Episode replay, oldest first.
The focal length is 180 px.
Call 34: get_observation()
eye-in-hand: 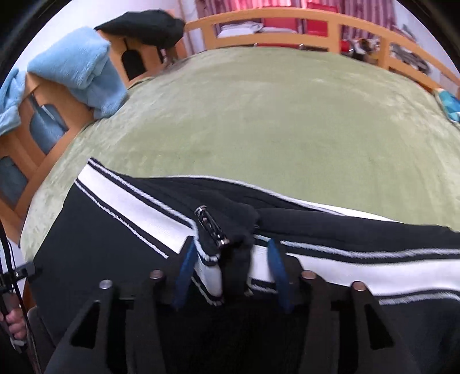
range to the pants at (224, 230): 0.117 meters
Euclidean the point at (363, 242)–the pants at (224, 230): 0.106 meters
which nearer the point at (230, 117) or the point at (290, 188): The point at (290, 188)
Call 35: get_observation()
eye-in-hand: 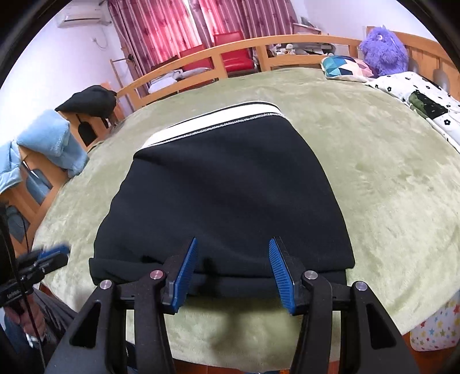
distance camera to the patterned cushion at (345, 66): 0.592 meters
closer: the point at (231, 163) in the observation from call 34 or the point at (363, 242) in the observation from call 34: The point at (363, 242) in the observation from call 34
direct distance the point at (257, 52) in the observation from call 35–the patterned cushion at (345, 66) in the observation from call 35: 0.514 meters
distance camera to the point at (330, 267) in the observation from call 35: 0.127 meters
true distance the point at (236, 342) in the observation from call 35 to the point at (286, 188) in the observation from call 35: 0.164 meters
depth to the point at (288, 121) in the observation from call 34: 0.255 meters
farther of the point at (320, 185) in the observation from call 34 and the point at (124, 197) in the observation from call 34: The point at (320, 185) in the observation from call 34
